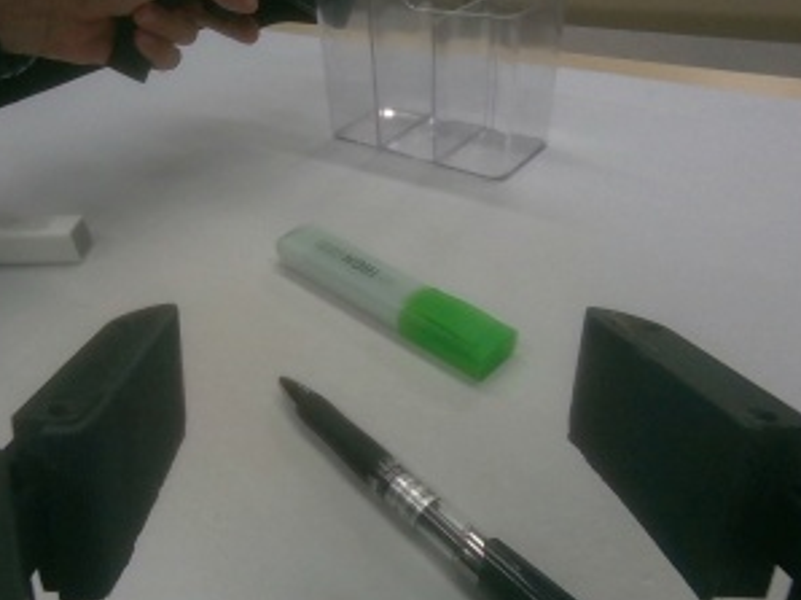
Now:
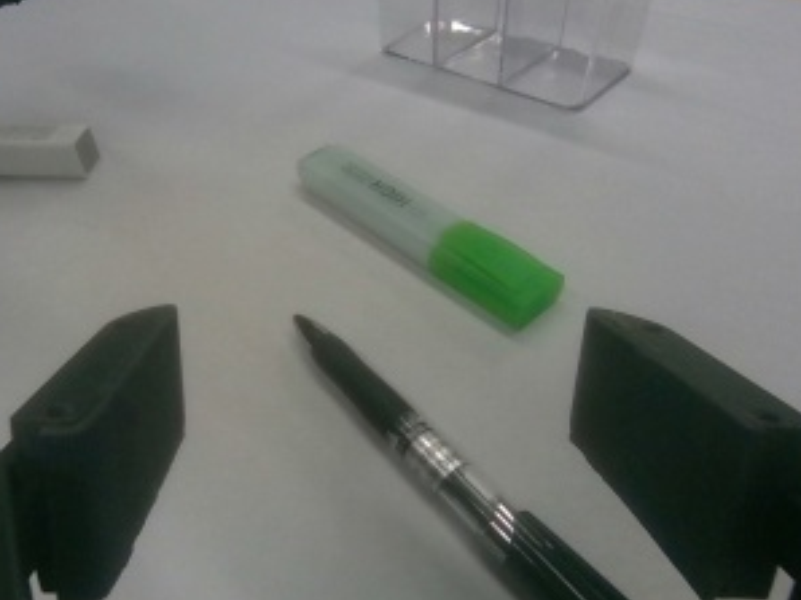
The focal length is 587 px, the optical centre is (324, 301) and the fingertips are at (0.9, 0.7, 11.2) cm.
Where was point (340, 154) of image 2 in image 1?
[313, 233]
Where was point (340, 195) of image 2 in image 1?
[315, 269]
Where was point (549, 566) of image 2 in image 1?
[517, 584]
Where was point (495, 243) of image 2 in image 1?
[454, 305]
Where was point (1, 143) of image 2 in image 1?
[2, 235]
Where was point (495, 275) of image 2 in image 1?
[457, 333]
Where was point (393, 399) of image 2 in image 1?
[371, 446]
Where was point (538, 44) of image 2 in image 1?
[466, 125]
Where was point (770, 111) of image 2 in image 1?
[667, 176]
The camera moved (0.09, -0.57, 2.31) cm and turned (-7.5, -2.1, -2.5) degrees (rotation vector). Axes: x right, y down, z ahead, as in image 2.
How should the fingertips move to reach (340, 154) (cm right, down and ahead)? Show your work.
Same point in image 1: (313, 233)
Lens distortion: small
With the camera's turn undone = (313, 233) rotated by (7.5, 2.1, 2.5) degrees = (339, 154)
Parallax in x = 339 - 340 = -1 px, too small to triangulate
Depth ≈ 24.7 cm
Right of the camera = (x - centre x) × depth / focal length = (340 - 324) × 24.7 / 587 = 0.7 cm
Down from the camera = (y - centre y) × depth / focal length = (154 - 301) × 24.7 / 587 = -6.2 cm
Offset = (right, down, depth) - fingertips = (0.7, -6.2, 24.7) - (0.9, 0.7, 11.2) = (-0.2, -6.9, 13.5) cm
If I closed now, would that point be between the fingertips? no
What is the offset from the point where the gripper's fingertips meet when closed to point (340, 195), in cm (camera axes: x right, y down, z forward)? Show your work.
Same point in image 1: (315, 269)
Lens distortion: small
With the camera's turn undone = (315, 269) rotated by (7.5, 2.1, 2.5) degrees = (340, 191)
Parallax in y = 191 - 195 = -4 px, too small to triangulate
Depth ≈ 23.6 cm
Right of the camera = (x - centre x) × depth / focal length = (340 - 324) × 23.6 / 587 = 0.6 cm
Down from the camera = (y - centre y) × depth / focal length = (195 - 301) × 23.6 / 587 = -4.3 cm
Offset = (right, down, depth) - fingertips = (0.6, -4.3, 23.6) - (0.9, 0.7, 11.2) = (-0.3, -5.0, 12.4) cm
If I closed now, would that point be between the fingertips? no
